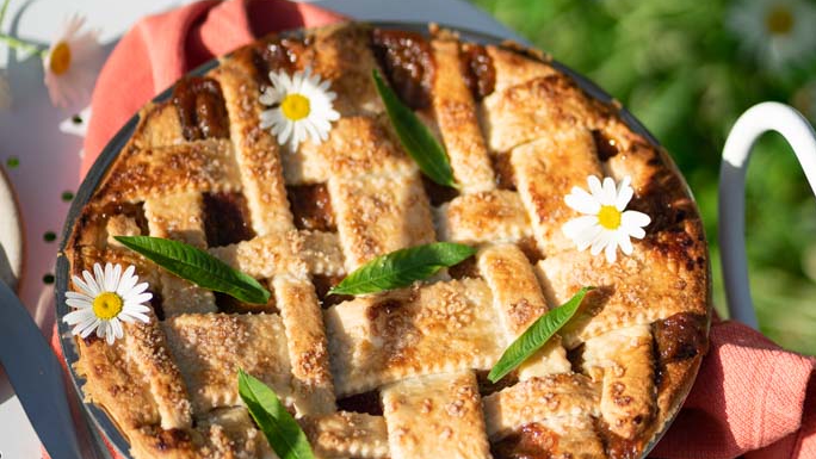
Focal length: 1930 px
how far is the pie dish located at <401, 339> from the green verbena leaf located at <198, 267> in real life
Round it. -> My estimate is 8 centimeters.
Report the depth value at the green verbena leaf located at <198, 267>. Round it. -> Approximately 71 centimeters.
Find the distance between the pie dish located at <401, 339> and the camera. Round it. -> Estimated at 71 centimeters.
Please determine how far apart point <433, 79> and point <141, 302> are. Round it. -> About 16 centimeters.
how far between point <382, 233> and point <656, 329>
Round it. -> About 11 centimeters.
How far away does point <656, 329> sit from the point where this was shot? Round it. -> About 72 centimeters.
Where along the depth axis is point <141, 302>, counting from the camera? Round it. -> 70 centimeters or so.
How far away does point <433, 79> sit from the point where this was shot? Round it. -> Roughly 79 centimeters.
